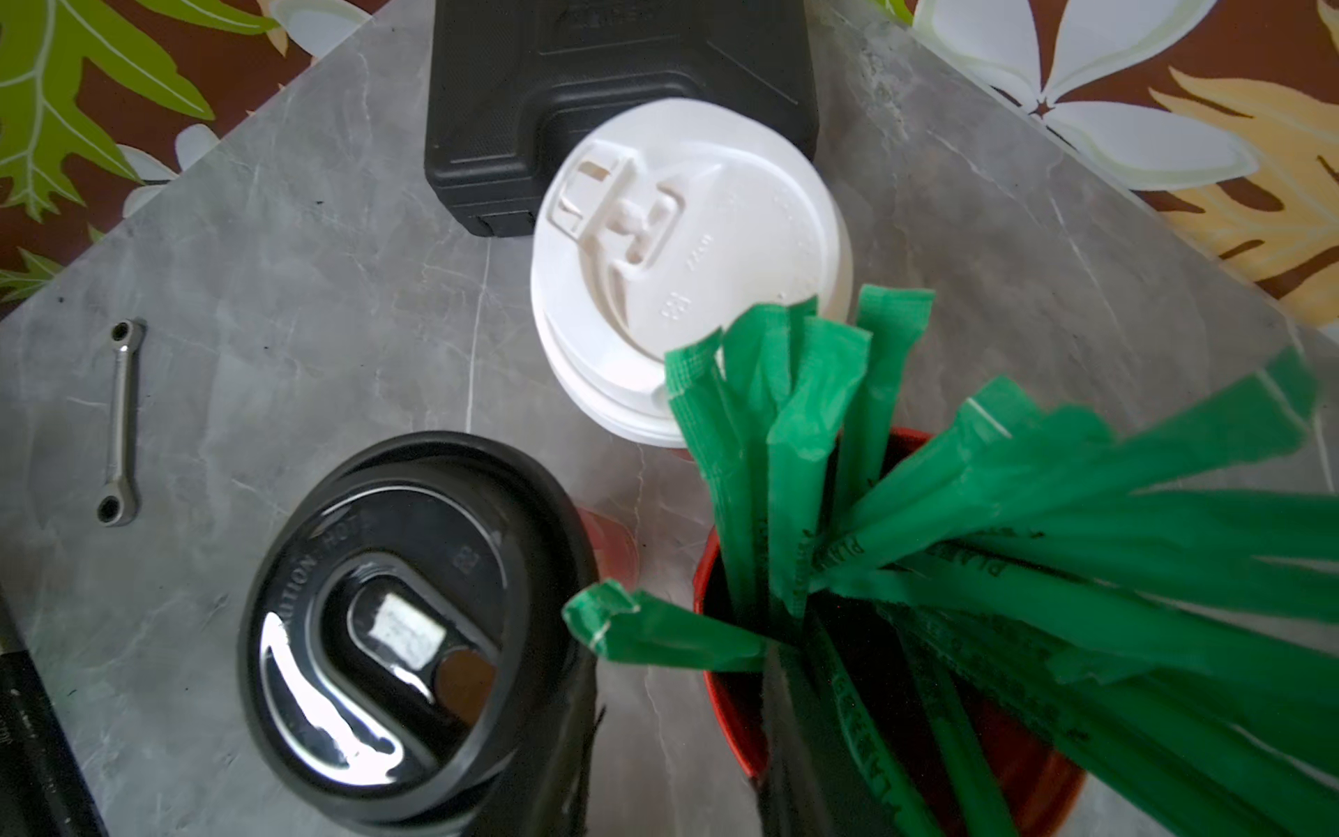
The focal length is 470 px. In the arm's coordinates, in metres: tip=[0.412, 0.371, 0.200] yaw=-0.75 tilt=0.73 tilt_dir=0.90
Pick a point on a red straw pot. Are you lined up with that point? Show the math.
Red straw pot: at (723, 696)
Going straight down, the gripper lands at: (669, 685)
Gap right in the image ≈ 0.012 m
Gap up in the image ≈ -0.010 m
Image right, in the arm's axes = (cos(yaw), sin(yaw)) = (cos(-0.75), sin(-0.75)) = (0.732, -0.682)
Image up, in the arm's axes = (-sin(yaw), cos(yaw)) = (0.682, 0.732)
Move = gap right * image right + gap up * image up = 0.012 * (0.732, -0.682) + (-0.010) * (0.682, 0.732) = (0.002, -0.016) m
Target = tip + move = (0.412, 0.371) + (0.002, -0.016) = (0.414, 0.355) m
Length of the move = sqrt(0.002^2 + (-0.016)^2) = 0.016 m
Lined up (within 0.02 m)? 0.016 < 0.02, so yes
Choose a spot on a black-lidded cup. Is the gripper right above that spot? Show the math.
Black-lidded cup: at (405, 616)
Going straight down, the gripper lands at: (669, 685)
Gap right in the image ≈ -0.061 m
Gap up in the image ≈ 0.011 m
Image right, in the arm's axes = (cos(yaw), sin(yaw)) = (cos(-0.75), sin(-0.75)) = (0.732, -0.682)
Image up, in the arm's axes = (-sin(yaw), cos(yaw)) = (0.682, 0.732)
Move = gap right * image right + gap up * image up = -0.061 * (0.732, -0.682) + 0.011 * (0.682, 0.732) = (-0.037, 0.050) m
Target = tip + move = (0.412, 0.371) + (-0.037, 0.050) = (0.375, 0.421) m
Length of the move = sqrt((-0.037)^2 + 0.050^2) = 0.062 m
Lined up (within 0.02 m)? 0.062 >= 0.02, so no
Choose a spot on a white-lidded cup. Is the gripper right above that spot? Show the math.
White-lidded cup: at (689, 276)
Going straight down, the gripper lands at: (669, 685)
Gap right in the image ≈ 0.004 m
Gap up in the image ≈ 0.088 m
Image right, in the arm's axes = (cos(yaw), sin(yaw)) = (cos(-0.75), sin(-0.75)) = (0.732, -0.682)
Image up, in the arm's axes = (-sin(yaw), cos(yaw)) = (0.682, 0.732)
Move = gap right * image right + gap up * image up = 0.004 * (0.732, -0.682) + 0.088 * (0.682, 0.732) = (0.063, 0.062) m
Target = tip + move = (0.412, 0.371) + (0.063, 0.062) = (0.475, 0.433) m
Length of the move = sqrt(0.063^2 + 0.062^2) = 0.088 m
Lined up (within 0.02 m)? 0.088 >= 0.02, so no
